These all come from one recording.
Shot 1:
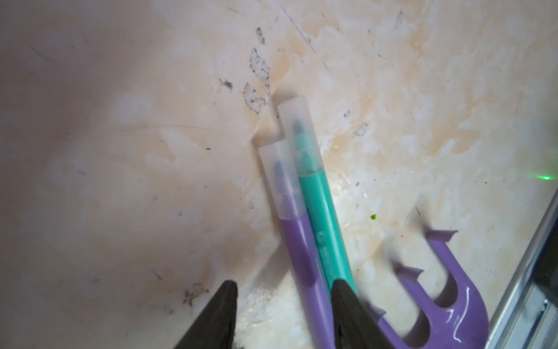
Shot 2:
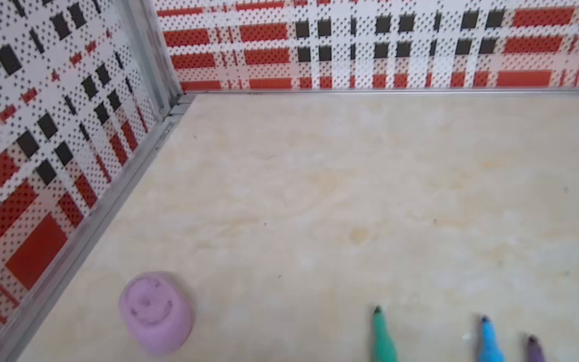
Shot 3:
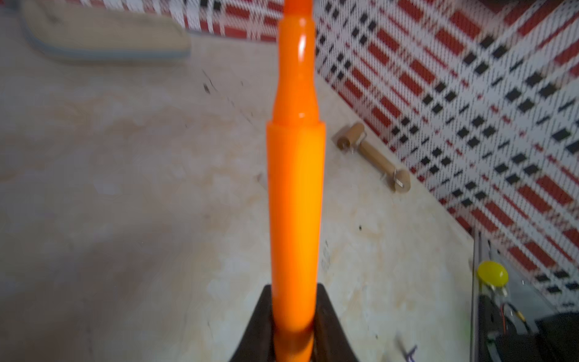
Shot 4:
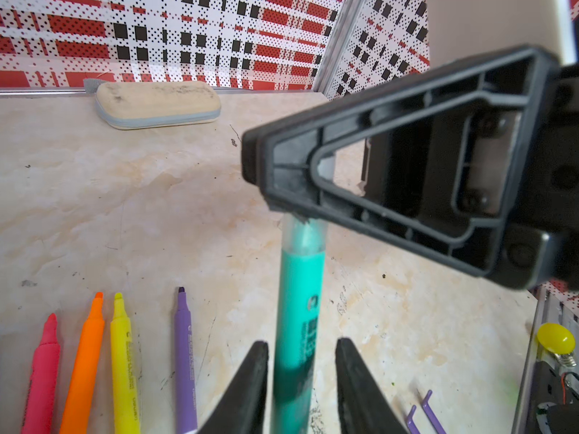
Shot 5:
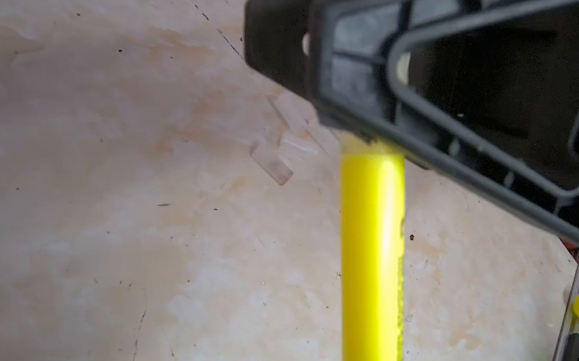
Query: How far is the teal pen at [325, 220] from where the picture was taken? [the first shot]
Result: 0.111 metres
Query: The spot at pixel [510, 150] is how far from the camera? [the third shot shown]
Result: 0.443 metres
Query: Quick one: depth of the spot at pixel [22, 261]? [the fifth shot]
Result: 0.229 metres
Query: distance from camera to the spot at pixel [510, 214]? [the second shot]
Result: 0.320 metres
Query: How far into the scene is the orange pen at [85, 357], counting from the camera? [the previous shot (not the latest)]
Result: 0.208 metres
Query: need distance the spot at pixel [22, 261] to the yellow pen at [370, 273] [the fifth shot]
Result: 0.225 metres
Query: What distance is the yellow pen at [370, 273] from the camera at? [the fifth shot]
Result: 0.072 metres
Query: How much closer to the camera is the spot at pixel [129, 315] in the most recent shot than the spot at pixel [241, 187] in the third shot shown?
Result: 0.042 metres
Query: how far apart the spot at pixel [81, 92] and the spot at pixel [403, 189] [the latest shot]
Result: 0.286 metres
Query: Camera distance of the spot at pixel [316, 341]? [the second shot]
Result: 0.252 metres
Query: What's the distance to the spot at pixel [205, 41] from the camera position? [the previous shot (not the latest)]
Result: 0.514 metres
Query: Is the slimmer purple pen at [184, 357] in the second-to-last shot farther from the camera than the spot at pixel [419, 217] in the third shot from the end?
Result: no
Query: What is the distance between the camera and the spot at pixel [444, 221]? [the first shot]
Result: 0.148 metres
